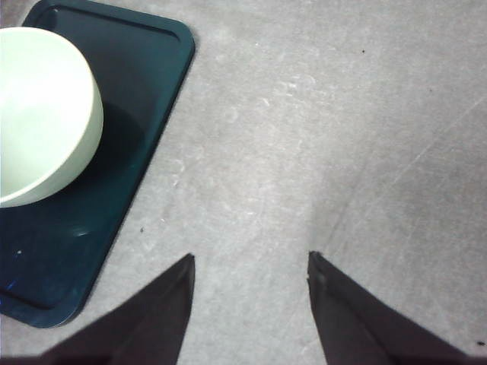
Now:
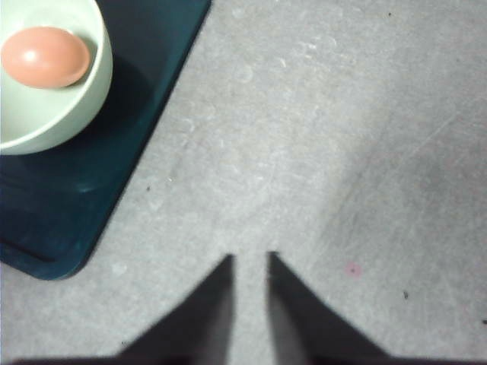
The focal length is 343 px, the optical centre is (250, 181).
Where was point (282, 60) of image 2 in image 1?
[265, 99]
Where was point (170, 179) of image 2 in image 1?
[162, 220]
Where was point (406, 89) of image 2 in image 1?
[384, 120]
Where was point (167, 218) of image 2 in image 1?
[161, 258]
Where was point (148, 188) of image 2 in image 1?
[142, 230]
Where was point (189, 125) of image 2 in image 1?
[180, 165]
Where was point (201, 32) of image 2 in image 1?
[187, 77]
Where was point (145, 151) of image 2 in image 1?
[138, 193]
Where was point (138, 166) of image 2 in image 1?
[131, 209]
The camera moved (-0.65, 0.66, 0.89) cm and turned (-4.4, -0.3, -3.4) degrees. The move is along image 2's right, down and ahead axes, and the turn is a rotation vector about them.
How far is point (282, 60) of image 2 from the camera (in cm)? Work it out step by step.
In image 1: (265, 99)
Lens distortion: small
Corrected for the turn = (265, 99) rotated by (4.4, 0.3, 3.4) degrees = (273, 72)
Disparity in y = 72 - 60 = 12 px
Pixels from centre = 72 - 181 = -109 px
Depth = (focal length · move down - pixels from centre · move ahead) / disparity = (343 · 0.66 - (-109) · 0.89) / 12 = (226.38 - (-97.01)) / 12 = 323.39 / 12 = 26.9 cm
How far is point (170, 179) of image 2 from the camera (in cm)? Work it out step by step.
In image 1: (162, 220)
Lens distortion: small
Corrected for the turn = (162, 220) rotated by (4.4, 0.3, 3.4) degrees = (163, 188)
Disparity in y = 188 - 179 = 9 px, too small to triangulate
Depth ≈ 25.8 cm
